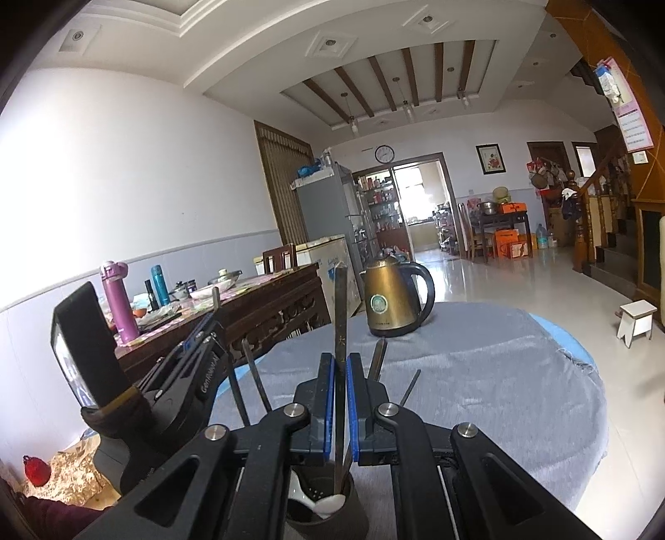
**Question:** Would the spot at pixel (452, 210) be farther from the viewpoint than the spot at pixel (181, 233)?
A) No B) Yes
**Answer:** B) Yes

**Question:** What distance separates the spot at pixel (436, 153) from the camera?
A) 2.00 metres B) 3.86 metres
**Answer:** B) 3.86 metres

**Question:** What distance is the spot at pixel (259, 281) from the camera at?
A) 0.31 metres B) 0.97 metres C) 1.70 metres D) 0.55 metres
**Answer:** B) 0.97 metres

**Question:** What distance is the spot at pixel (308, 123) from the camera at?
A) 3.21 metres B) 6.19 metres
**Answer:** A) 3.21 metres

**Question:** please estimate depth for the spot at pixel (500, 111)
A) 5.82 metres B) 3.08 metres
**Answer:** B) 3.08 metres

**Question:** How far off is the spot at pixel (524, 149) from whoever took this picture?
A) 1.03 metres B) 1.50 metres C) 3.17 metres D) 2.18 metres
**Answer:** C) 3.17 metres

